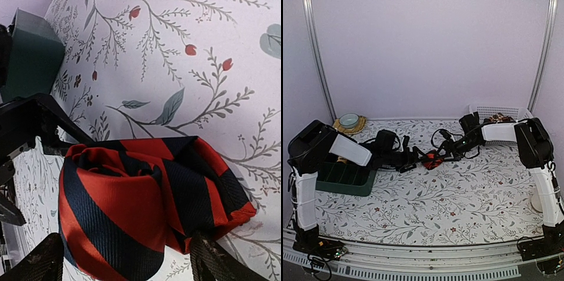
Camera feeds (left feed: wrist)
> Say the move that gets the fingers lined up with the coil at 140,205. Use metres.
right 0.005 m / up 0.031 m
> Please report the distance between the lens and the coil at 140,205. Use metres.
around 0.076 m
